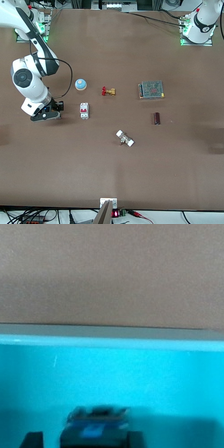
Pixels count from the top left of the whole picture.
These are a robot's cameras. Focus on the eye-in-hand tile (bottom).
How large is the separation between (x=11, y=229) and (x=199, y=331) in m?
0.105

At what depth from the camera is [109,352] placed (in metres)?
0.177

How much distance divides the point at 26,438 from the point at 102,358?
0.172 ft

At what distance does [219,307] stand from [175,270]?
0.092 feet

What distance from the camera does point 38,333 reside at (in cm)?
12.2

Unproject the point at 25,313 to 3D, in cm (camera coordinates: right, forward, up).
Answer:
(-4.5, 17.8, 1.1)

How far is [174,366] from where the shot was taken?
174mm

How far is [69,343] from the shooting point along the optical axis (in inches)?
4.26

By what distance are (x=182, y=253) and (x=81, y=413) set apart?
92 millimetres

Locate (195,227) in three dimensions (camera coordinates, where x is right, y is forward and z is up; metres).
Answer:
(0.040, 0.163, 0.051)

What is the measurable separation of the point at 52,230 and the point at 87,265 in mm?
25

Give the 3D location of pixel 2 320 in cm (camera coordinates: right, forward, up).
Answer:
(-5.7, 18.0, 0.8)

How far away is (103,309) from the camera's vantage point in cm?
17.4

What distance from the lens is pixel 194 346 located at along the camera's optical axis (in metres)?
0.105

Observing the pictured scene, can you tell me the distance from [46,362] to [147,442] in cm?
6.7

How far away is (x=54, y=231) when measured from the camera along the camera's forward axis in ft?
0.558

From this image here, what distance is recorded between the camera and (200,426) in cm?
17.7

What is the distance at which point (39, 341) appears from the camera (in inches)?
4.28
